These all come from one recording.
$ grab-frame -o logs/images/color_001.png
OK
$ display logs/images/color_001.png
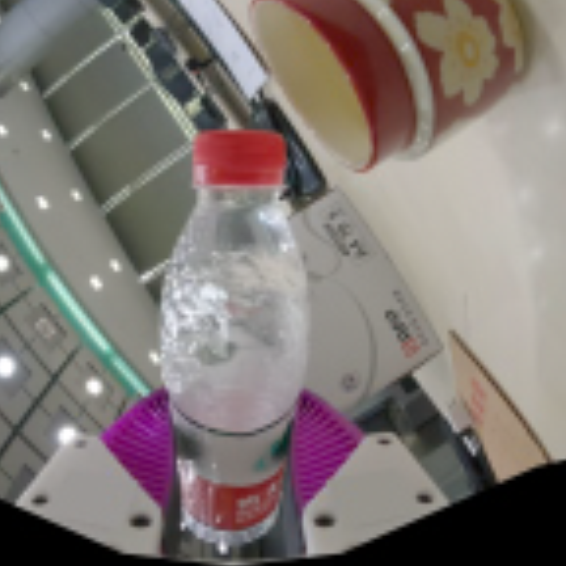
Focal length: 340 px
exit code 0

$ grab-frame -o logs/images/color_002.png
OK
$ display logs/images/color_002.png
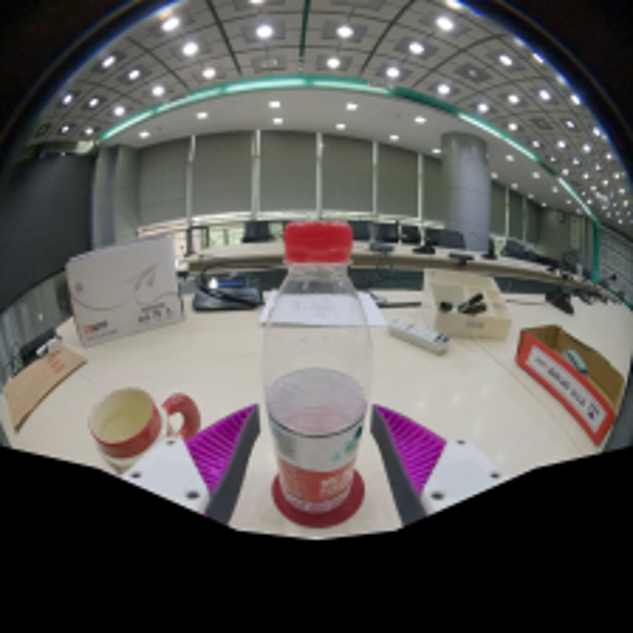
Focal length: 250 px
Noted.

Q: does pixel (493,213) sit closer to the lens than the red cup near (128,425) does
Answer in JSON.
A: {"value": false}
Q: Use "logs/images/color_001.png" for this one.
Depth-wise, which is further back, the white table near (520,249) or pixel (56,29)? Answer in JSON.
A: {"value": "pixel (56,29)"}
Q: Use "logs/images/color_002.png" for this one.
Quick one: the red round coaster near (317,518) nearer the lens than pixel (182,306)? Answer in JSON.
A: {"value": true}
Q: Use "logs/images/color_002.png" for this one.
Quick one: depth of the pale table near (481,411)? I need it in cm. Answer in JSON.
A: {"value_cm": 28}
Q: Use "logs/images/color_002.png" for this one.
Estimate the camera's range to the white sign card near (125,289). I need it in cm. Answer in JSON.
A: {"value_cm": 44}
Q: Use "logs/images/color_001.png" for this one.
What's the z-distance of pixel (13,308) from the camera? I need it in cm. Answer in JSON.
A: {"value_cm": 227}
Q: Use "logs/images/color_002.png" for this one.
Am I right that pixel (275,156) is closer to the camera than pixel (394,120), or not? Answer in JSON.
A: {"value": false}
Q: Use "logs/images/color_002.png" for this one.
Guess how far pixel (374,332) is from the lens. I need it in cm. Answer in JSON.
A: {"value_cm": 53}
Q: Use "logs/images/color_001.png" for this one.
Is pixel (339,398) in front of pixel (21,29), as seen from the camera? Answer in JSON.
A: {"value": true}
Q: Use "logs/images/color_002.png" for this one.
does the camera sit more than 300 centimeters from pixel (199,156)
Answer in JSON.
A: {"value": true}
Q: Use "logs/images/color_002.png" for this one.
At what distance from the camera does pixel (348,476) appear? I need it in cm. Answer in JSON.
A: {"value_cm": 15}
